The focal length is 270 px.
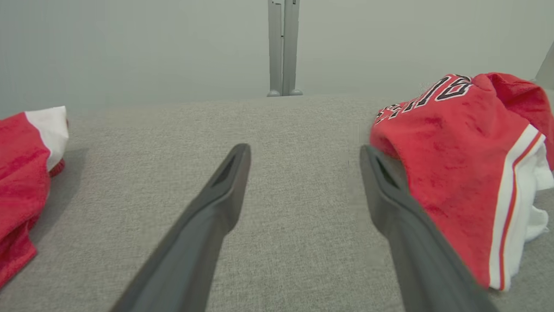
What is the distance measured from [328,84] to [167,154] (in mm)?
579

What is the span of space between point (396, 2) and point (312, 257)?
2.349ft

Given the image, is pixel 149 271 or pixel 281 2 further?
pixel 281 2

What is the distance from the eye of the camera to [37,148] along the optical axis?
0.228m

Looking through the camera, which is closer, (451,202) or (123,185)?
(451,202)

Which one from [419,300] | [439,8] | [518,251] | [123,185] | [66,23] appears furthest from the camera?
[439,8]

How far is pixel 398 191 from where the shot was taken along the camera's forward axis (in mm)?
79

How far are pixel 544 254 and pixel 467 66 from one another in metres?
0.823

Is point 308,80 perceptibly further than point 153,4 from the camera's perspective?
Yes

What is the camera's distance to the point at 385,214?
8.0 centimetres

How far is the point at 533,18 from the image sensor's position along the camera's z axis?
0.739 meters

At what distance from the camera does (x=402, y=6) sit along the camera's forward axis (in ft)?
2.153

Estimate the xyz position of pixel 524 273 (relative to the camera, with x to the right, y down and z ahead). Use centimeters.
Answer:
(18.5, 8.9, 18.5)

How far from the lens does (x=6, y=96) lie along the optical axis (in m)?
0.632

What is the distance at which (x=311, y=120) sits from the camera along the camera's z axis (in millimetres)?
352

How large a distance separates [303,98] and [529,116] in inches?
11.27

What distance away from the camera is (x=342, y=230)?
0.214m

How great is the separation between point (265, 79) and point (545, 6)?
925mm

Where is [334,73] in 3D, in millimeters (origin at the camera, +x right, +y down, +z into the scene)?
(167, -238, 744)

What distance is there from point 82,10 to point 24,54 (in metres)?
0.171

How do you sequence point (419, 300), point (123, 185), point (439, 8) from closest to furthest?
point (419, 300) → point (123, 185) → point (439, 8)

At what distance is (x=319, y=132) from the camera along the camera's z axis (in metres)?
0.325

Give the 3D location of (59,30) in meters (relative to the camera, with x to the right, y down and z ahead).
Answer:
(-0.473, -0.272, 0.573)
